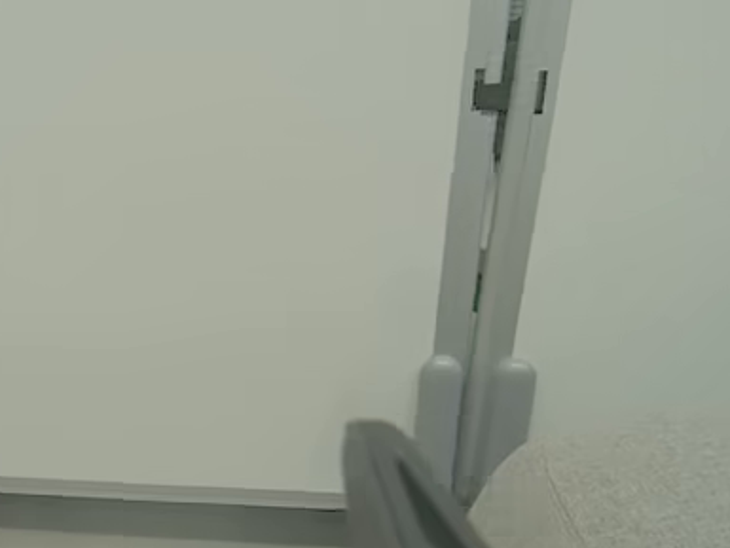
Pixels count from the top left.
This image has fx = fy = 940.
Camera-to-spot at pixel (74, 315) range? Roughly is fine. It's 0.88 m away.
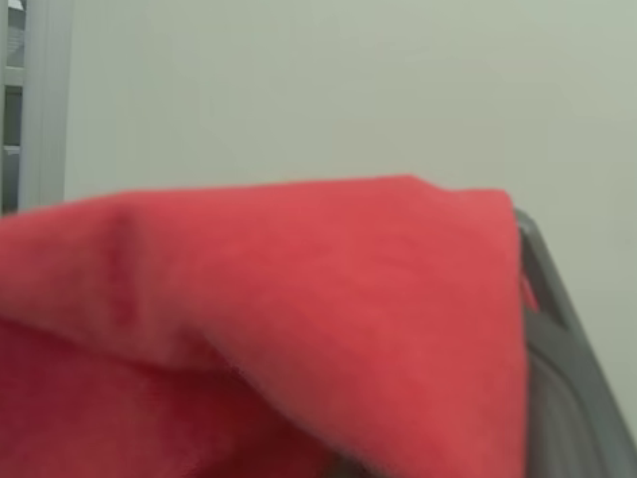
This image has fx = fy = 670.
Camera-to-spot at pixel (479, 100) range? Roughly is fine. It's 0.77 m away.
